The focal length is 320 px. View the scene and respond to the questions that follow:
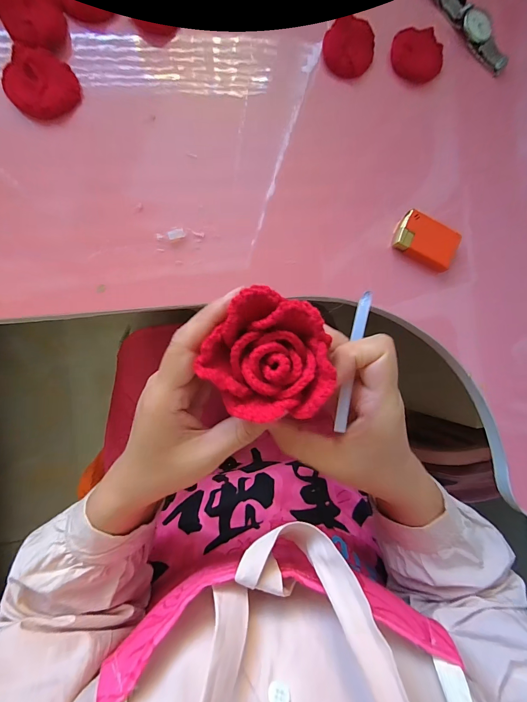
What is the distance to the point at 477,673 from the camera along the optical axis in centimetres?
21.0

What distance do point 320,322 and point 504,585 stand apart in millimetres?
297

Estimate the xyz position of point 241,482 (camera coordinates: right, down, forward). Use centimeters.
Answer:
(-2.7, 15.7, 37.8)

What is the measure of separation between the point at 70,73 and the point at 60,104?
0.028 m

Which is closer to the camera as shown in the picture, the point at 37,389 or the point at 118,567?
the point at 118,567

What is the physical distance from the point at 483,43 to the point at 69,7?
384mm

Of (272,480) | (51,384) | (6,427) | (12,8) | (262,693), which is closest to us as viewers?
(262,693)

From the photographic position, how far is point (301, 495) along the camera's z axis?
0.378 m

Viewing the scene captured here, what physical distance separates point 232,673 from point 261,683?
0.022 metres

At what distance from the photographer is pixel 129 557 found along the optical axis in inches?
10.28

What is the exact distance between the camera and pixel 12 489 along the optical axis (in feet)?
2.816

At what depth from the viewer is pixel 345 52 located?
291 millimetres

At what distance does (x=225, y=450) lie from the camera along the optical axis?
0.194 meters

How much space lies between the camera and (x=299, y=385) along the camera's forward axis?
6.92 inches

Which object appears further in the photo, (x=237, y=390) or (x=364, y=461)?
(x=364, y=461)

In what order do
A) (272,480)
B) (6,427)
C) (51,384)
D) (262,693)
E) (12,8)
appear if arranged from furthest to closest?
(51,384) → (6,427) → (272,480) → (12,8) → (262,693)

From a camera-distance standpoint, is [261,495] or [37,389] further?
[37,389]

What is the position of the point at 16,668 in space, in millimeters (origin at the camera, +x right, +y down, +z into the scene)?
(-161, 208, 208)

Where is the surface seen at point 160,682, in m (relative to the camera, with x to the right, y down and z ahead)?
(-0.058, 0.188, 0.180)

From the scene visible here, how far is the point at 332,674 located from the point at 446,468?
762 millimetres

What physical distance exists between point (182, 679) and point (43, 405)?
96.6 centimetres

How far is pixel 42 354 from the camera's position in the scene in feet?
3.045

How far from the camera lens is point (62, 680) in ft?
0.655
